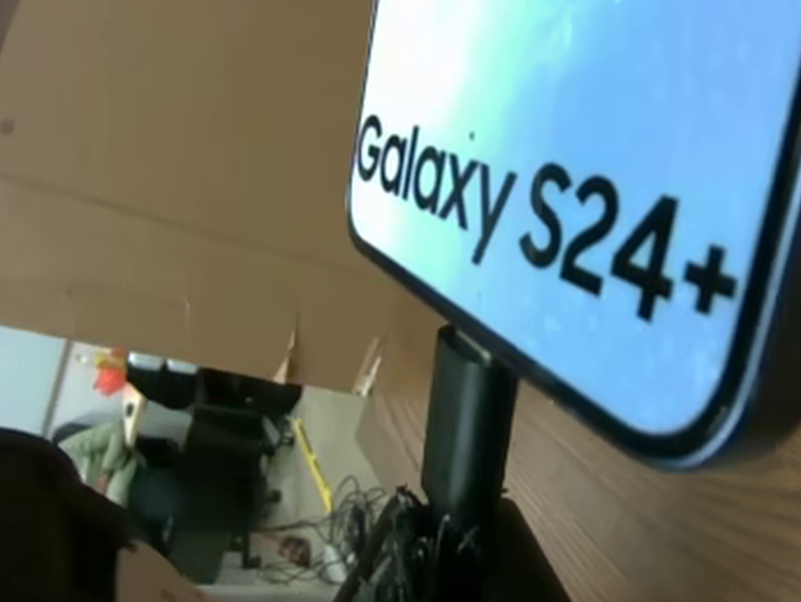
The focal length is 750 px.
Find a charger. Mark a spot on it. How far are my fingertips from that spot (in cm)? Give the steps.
Where the fingertips would meet: pixel (470, 533), depth ≈ 9.5 cm
Charger: pixel (468, 415), depth ≈ 8.2 cm
Forward = object depth - fingertip depth = 8.2 - 9.5 = -1.3 cm
Right of the fingertips ≈ 0.0 cm
Down from the fingertips ≈ -1.8 cm
Total distance = √(forward² + right² + down²) = √((-1.3)² + 0.0² + (-1.8)²) = 2.2 cm
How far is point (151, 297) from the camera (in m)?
0.77
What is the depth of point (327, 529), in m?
3.01
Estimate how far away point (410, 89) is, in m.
0.10
